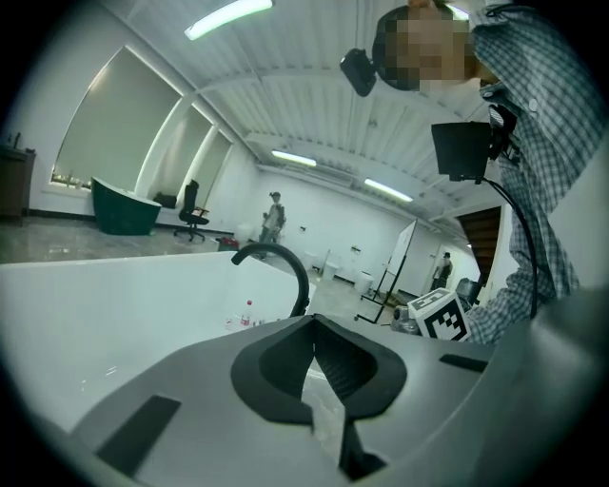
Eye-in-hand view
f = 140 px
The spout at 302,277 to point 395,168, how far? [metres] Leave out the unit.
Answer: 3.76
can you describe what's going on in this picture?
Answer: it's a fisheye view from a gripper in a big white room that looks like a bathroom showroom, with a white tub right in front and a dark green one by the windows. someone in a checkered shirt is close by on the right with their face blurred out, and other people are standing farther back. there's also an office chair and a whiteboard on a stand.
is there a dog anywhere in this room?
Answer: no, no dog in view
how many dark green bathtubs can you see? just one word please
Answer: one
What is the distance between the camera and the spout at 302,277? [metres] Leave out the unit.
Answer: 0.33
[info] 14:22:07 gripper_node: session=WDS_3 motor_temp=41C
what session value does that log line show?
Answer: WDS_3
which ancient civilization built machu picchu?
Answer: the inca built machu picchu in the 15th century.
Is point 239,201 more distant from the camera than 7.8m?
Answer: no
